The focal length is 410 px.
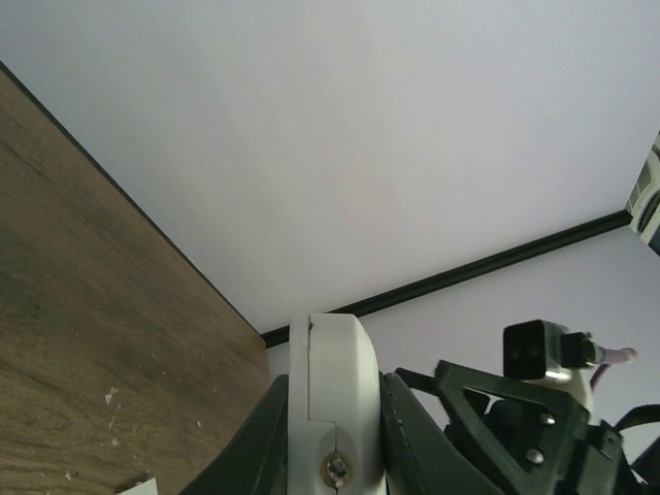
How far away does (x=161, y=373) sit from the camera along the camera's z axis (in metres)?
0.512

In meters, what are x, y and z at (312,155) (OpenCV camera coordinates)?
(-0.034, -0.154, 0.652)

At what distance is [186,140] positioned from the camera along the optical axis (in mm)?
581

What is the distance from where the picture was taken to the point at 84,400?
37.6 centimetres

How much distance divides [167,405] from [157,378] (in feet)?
0.117

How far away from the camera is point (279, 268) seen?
2.780 feet

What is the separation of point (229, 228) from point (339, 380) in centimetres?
69.1

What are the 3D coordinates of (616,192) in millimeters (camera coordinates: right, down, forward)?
(652, -136, 924)

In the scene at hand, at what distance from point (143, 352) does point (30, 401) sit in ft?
0.563

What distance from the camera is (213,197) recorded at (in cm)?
66.9

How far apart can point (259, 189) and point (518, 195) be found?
543mm

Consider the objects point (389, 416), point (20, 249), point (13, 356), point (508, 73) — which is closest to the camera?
point (389, 416)

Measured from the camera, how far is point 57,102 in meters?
0.500

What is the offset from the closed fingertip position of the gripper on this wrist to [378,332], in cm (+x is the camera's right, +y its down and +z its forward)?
(10.7, 16.2, 88.2)

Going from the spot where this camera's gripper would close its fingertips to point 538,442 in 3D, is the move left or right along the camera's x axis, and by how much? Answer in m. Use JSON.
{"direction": "right", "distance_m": 0.103}

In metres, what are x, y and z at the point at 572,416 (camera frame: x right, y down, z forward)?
(0.125, 0.086, 0.209)

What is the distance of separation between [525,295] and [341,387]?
38.66 inches

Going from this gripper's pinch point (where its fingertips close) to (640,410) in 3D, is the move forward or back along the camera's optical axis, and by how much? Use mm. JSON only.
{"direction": "forward", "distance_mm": 177}

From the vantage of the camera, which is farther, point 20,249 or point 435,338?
point 435,338

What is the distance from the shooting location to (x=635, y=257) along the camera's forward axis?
3.040 feet

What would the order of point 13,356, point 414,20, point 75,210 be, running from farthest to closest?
1. point 414,20
2. point 75,210
3. point 13,356

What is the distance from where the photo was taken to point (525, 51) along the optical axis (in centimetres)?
59.9

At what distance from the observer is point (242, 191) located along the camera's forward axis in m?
0.674

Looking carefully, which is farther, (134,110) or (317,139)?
(317,139)

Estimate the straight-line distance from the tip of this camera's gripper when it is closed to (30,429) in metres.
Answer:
0.341

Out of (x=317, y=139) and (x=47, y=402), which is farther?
(x=317, y=139)

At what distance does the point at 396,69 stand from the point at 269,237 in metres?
0.371
